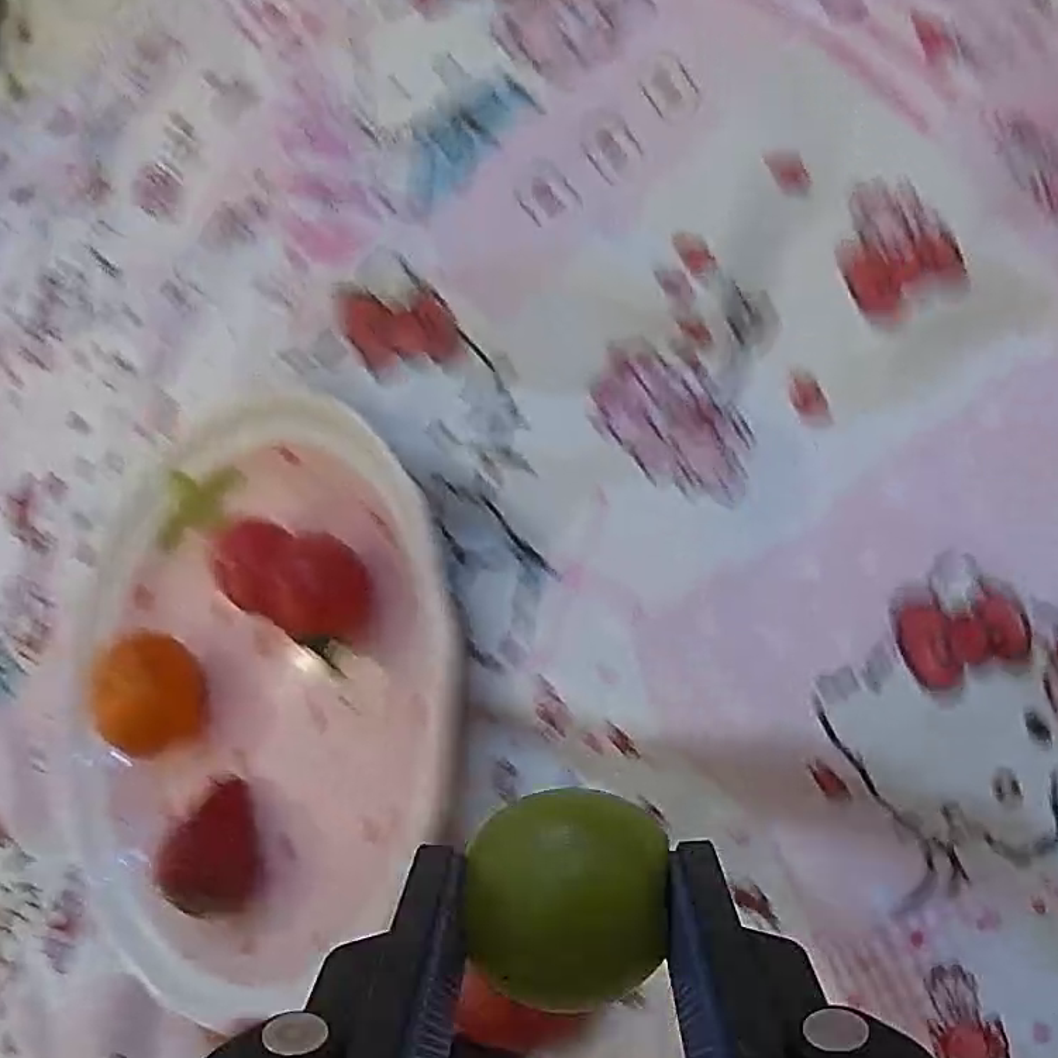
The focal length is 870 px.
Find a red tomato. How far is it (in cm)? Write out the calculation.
Location: (244, 555)
Endpoints: (235, 603), (258, 519)
Span in pixels = √((258 - 235)² + (603 - 519)²) = 87 px
Physical span ≈ 2.7 cm
Depth = focal length × physical span / span in pixels = 870 × 2.7 / 87 = 27.0 cm
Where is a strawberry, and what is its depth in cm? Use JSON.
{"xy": [204, 867], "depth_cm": 24.3}
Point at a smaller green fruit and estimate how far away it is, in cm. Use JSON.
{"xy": [565, 905], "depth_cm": 11.5}
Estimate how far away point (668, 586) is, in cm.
18.1
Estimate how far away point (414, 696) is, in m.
0.232
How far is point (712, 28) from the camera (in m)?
0.180
